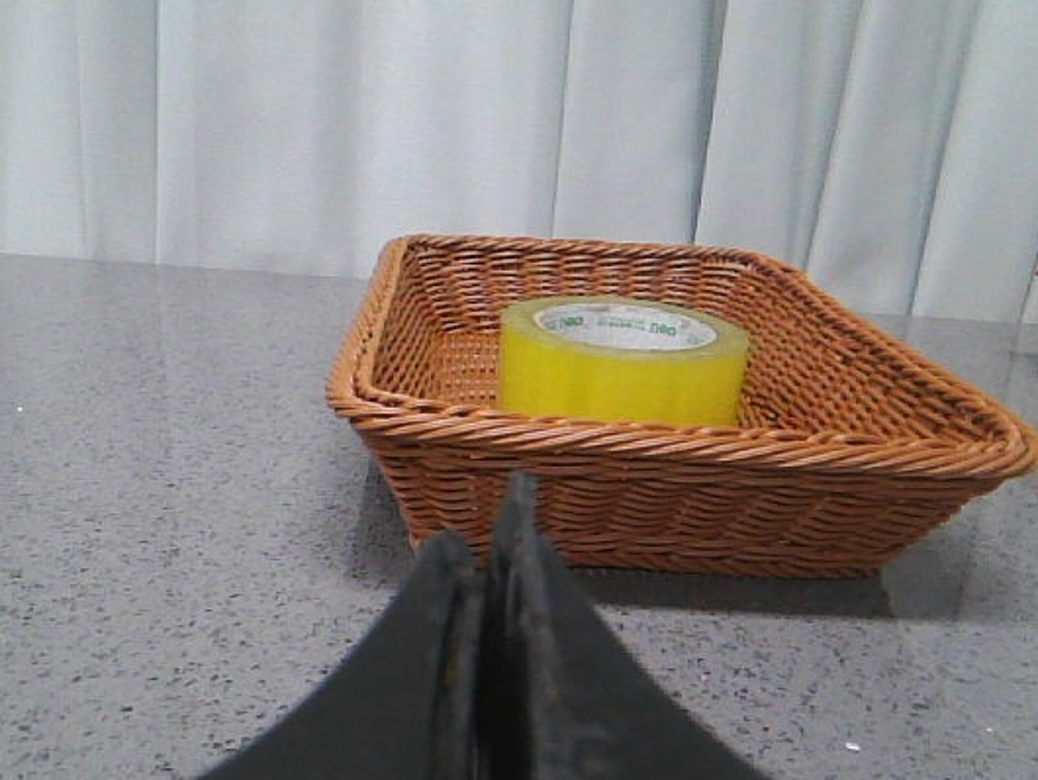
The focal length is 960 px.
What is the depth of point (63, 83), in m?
0.73
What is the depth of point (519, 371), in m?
0.41
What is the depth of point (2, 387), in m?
0.49
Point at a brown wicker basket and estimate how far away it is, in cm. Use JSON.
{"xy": [457, 340], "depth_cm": 59.2}
